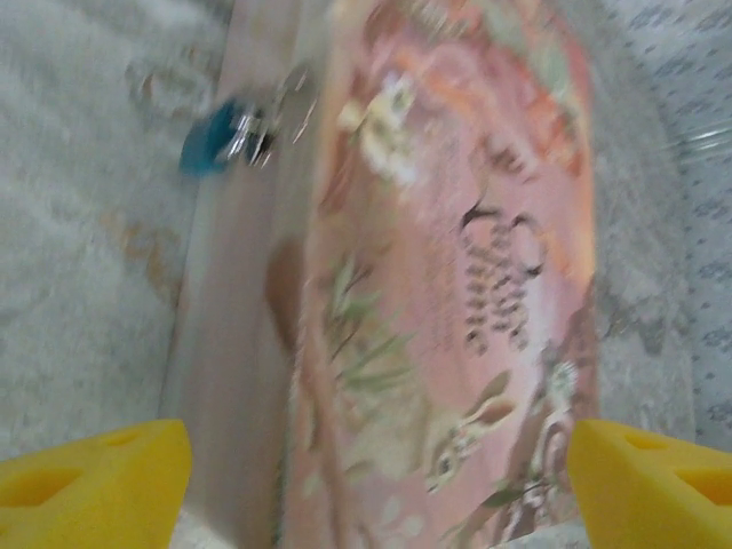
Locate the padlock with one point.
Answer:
(217, 137)

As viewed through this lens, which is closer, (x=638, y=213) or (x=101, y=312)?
(x=101, y=312)

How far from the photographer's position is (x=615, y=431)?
8.2cm

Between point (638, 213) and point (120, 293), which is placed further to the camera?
point (638, 213)

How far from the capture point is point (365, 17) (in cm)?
12.8

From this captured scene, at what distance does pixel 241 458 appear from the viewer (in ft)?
0.357

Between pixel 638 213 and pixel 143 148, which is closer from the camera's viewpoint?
pixel 143 148

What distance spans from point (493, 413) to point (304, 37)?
0.130 metres

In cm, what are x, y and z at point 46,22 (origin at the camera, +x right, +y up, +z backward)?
(-10.1, 8.0, -14.1)

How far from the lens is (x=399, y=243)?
127 millimetres

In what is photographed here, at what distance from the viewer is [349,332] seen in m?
0.111

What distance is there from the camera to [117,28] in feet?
0.511

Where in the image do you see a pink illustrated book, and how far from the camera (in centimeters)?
(458, 252), 14.5 centimeters

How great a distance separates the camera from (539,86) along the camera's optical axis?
19.7 cm

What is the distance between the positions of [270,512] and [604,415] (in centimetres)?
41.1

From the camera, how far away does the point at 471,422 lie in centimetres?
14.1

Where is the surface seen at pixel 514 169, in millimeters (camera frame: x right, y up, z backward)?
(59, 41, -175)

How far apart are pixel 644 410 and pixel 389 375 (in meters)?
0.495

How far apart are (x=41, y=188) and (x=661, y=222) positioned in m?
0.699
